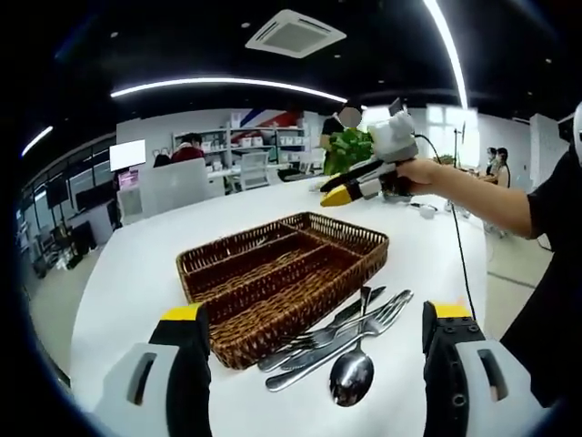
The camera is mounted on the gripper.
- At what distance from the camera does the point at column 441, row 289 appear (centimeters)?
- It's about 26 centimeters away.
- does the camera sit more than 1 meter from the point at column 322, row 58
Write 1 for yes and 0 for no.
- 1
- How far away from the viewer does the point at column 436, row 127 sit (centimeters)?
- That's 342 centimeters.
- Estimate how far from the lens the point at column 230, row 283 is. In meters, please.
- It's about 0.30 meters away.
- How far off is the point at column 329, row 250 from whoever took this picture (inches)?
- Maybe 14 inches.
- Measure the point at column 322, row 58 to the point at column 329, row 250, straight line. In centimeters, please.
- They're about 329 centimeters apart.
